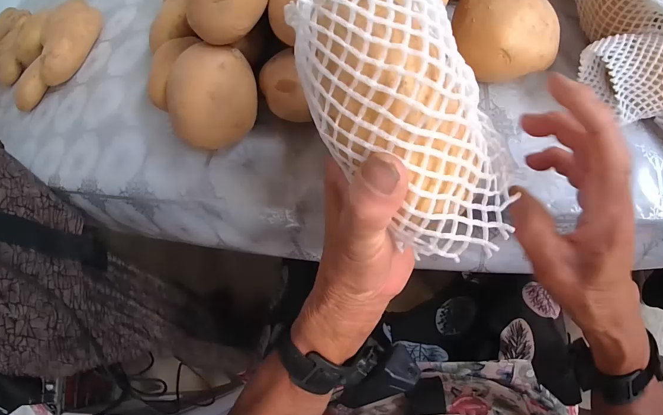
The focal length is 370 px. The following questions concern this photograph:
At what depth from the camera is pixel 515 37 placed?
9.31 inches

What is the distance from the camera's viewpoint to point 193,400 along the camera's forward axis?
67.2cm

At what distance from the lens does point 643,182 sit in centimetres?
23.2

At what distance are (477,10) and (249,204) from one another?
0.25m

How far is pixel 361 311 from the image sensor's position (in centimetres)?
21.3

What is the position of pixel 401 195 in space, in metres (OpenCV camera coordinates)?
(0.029, -0.005, 0.152)

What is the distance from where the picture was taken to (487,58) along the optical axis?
0.25m

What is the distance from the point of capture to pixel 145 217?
363mm

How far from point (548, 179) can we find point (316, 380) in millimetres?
234

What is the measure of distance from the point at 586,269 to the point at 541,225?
1.37 inches

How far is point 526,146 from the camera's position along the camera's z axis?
269mm

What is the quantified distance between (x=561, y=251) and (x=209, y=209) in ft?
0.94

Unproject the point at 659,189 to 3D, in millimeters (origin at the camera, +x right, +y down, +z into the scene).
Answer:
(285, -15, 223)

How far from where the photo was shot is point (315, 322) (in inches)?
8.59

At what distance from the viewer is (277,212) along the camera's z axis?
0.30 meters

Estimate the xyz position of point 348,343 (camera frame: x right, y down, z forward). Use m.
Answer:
(0.009, 0.089, 0.229)
